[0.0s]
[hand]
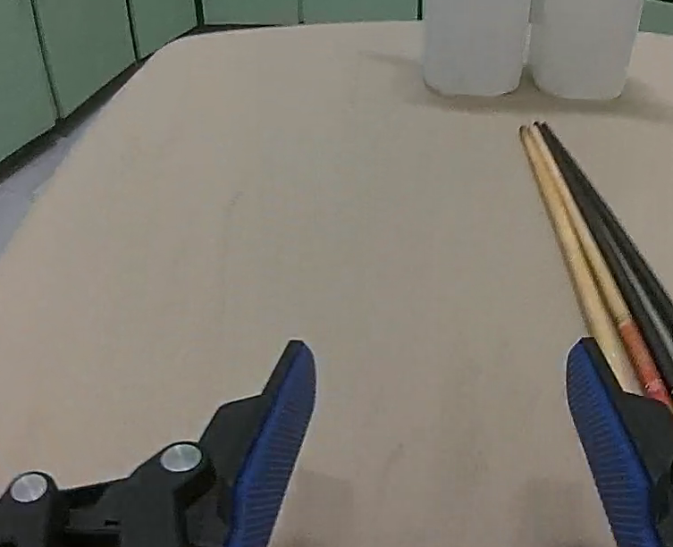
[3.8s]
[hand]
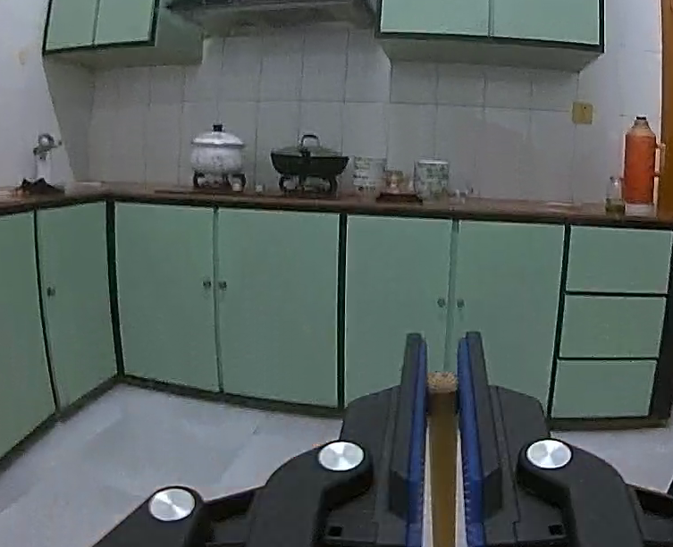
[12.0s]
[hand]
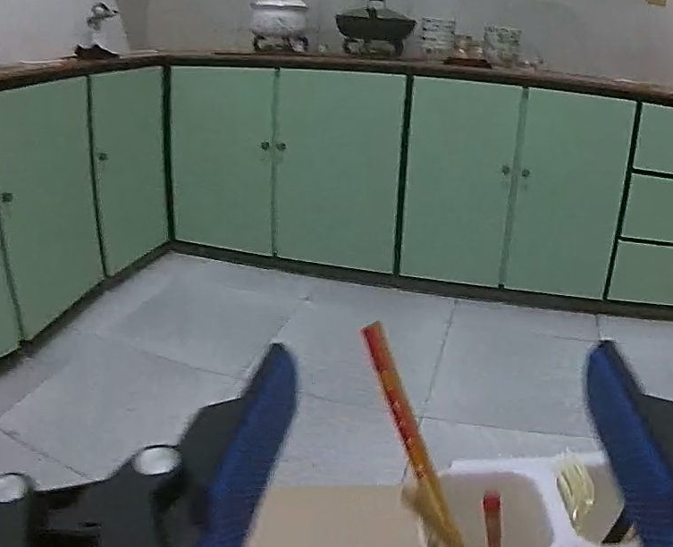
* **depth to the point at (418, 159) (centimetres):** 173.8
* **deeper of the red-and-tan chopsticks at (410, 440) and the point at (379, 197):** point at (379, 197)
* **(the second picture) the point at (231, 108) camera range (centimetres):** 236.5
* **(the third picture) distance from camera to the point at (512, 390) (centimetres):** 138.6
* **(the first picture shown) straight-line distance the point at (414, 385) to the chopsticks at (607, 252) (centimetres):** 10.2
